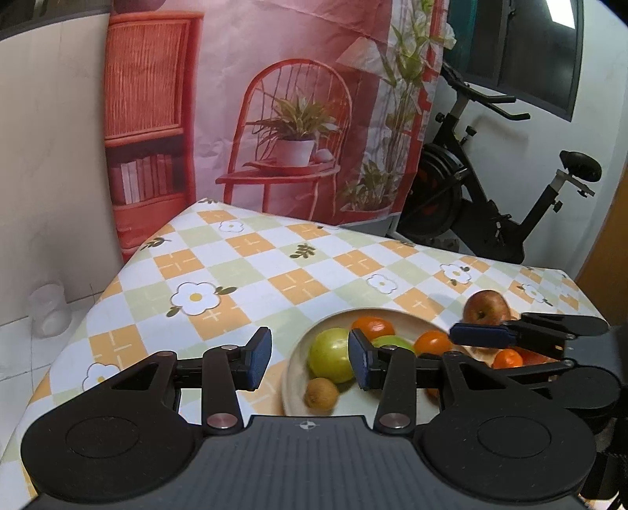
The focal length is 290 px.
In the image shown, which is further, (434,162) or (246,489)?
(434,162)

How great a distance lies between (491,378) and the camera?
71mm

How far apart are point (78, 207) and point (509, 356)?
1112 mm

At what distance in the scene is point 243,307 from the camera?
1.015 feet

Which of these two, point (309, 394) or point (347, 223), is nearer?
point (309, 394)

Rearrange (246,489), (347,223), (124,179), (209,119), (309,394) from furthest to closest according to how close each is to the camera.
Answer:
(347,223)
(209,119)
(124,179)
(309,394)
(246,489)

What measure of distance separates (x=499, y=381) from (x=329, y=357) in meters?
0.164

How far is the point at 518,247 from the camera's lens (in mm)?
1058

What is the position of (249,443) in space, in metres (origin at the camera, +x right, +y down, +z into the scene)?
(-0.013, 0.039, 0.054)

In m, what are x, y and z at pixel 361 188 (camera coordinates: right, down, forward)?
(0.209, -0.300, 1.121)

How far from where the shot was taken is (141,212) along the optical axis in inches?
24.34

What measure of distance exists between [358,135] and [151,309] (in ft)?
2.998

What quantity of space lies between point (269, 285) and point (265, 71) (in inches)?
23.25

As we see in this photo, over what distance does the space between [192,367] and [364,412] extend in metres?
0.180

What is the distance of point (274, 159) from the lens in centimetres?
80.3

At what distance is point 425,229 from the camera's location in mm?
1416

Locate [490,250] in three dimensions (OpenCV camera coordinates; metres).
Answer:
(0.843, -0.067, 1.173)

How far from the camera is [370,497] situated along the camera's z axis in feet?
0.127

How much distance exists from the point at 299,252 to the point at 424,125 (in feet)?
3.573

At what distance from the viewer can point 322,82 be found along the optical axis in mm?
741

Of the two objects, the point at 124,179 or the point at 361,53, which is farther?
the point at 361,53

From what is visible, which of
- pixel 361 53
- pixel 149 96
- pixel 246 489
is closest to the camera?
pixel 246 489

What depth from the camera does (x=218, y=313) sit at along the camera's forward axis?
29.5 centimetres
